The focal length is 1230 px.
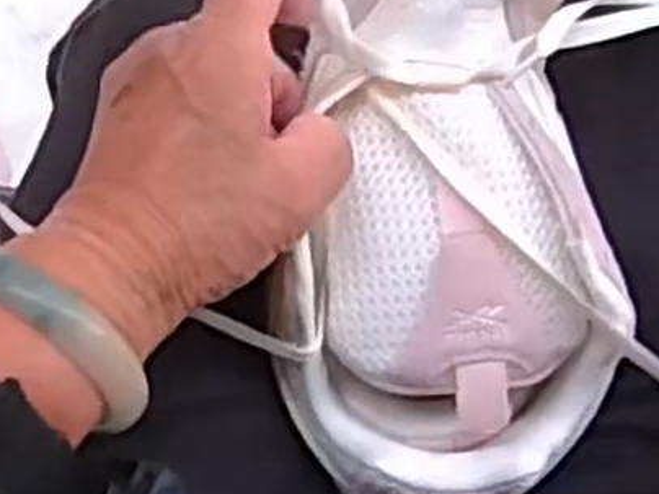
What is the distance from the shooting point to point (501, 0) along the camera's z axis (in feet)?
1.379

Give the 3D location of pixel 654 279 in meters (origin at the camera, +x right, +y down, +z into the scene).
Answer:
(0.109, 0.011, 0.419)

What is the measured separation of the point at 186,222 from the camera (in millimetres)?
323

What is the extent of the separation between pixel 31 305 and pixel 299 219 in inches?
3.18

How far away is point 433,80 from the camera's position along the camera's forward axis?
0.391 metres

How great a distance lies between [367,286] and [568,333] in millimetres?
65

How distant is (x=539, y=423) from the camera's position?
1.342ft

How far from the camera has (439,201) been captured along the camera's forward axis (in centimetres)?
38.7

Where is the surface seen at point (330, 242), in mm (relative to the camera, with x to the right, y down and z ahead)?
(0, -2, 393)

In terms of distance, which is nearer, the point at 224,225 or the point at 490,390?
the point at 224,225

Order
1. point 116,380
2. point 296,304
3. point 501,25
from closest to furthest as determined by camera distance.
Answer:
point 116,380
point 296,304
point 501,25

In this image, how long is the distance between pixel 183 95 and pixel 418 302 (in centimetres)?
10.5

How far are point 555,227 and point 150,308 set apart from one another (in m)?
0.136

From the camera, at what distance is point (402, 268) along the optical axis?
1.271 ft

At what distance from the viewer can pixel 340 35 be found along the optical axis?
0.392m

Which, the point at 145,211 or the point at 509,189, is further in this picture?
the point at 509,189

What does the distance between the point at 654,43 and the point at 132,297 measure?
23.5 centimetres

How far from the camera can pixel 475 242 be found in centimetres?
38.6

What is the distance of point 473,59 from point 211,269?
0.126 m

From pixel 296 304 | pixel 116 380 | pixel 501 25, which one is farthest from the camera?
pixel 501 25

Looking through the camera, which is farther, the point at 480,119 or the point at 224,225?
the point at 480,119

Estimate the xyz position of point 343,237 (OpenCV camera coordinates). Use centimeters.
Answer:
(0.4, -0.3, 39.1)

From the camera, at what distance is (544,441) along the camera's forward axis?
15.91 inches
